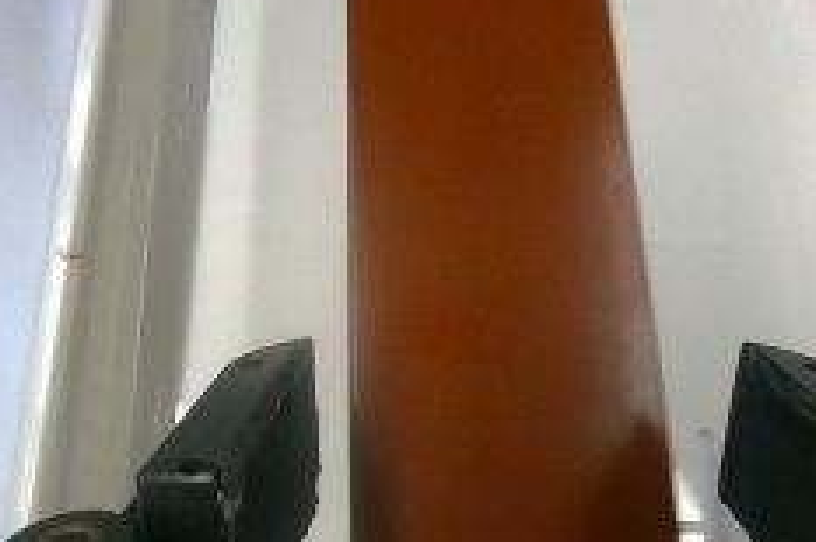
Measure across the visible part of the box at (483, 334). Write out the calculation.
True size ≈ 4.7 cm
Edge pixels: (351, 338), (652, 329)
Apparent size = sqrt((652 - 351)^2 + (338 - 329)^2) = 301 px
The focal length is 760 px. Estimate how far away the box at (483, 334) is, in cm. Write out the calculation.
Distance from the camera = focal length * true size / apparent size = 760 * 4.7 / 301 = 11.9 cm
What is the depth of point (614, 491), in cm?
11.3
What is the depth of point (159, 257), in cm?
17.0
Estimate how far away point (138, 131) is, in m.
0.17
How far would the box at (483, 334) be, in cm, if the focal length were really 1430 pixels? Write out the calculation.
Distance from the camera = focal length * true size / apparent size = 1430 * 4.7 / 301 = 22.3 cm
